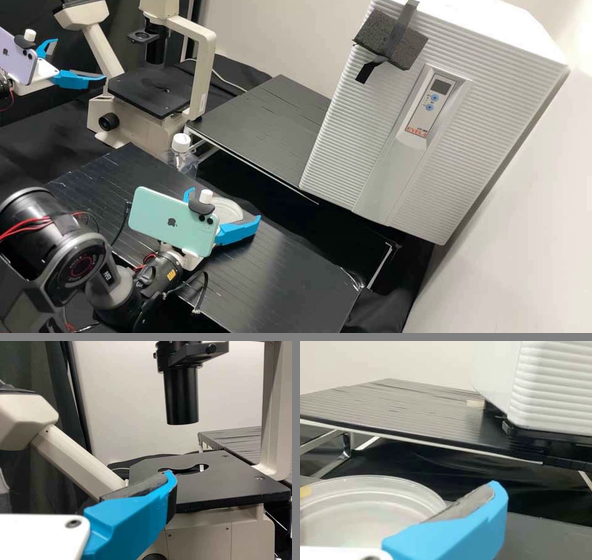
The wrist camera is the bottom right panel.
The surface at column 450, row 348 — depth?
A: 106.5 cm B: 71.7 cm
A
The surface at column 512, row 518 — depth?
A: 10.1 cm B: 19.9 cm
B
Which is closest to the camera between the surface at column 591, row 475 and the surface at column 334, row 344?
A: the surface at column 591, row 475 B: the surface at column 334, row 344
A
For this photo, is the surface at column 539, row 471 or the surface at column 371, row 377 closer to the camera?
A: the surface at column 371, row 377 B: the surface at column 539, row 471
B
Where along the depth axis is the surface at column 580, row 478, counting from the camera?
A: 83.6 cm B: 41.5 cm
A
